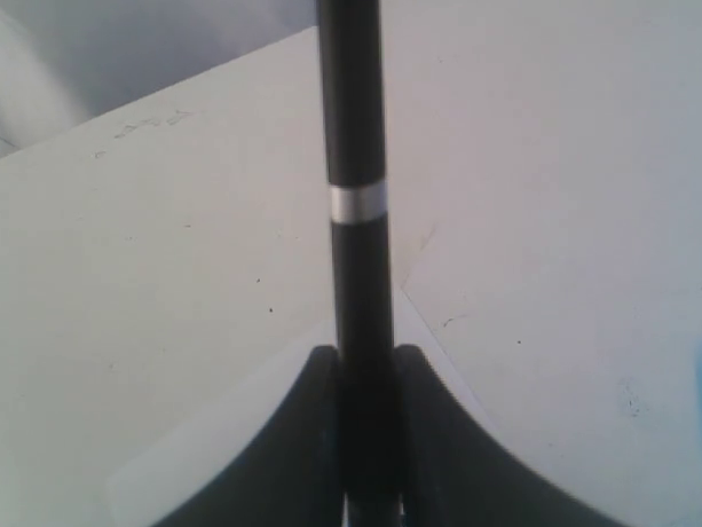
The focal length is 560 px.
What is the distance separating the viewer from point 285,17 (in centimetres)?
50.2

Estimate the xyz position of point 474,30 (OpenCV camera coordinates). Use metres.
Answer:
(0.080, -0.151, 0.361)

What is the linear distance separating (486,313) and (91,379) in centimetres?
26.4

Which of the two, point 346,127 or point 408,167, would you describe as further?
point 408,167

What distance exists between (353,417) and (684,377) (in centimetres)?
21.4

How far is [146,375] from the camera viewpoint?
1.206 ft

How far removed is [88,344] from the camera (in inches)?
15.56

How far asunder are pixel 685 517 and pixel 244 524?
240mm

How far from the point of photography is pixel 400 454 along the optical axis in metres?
0.101

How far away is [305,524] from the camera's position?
64 mm

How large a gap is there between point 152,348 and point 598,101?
0.310m

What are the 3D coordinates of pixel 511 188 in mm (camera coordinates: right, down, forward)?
(90, -42, 314)

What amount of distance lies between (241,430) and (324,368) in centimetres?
24.2

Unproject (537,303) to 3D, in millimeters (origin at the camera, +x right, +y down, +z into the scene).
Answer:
(95, 20, 288)

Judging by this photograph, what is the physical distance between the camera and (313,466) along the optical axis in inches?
3.05

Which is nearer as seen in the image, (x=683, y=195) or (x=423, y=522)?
(x=423, y=522)

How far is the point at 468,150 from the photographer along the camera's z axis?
0.333 meters

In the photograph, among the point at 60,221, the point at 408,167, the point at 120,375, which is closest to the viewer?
the point at 408,167

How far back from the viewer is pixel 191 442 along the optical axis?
0.338m

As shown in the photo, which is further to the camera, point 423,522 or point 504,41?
point 504,41

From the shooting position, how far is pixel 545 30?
1.117ft

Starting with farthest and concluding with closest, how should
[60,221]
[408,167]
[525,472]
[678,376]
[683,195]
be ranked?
[60,221] > [408,167] > [683,195] > [678,376] > [525,472]

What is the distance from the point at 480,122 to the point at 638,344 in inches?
6.00
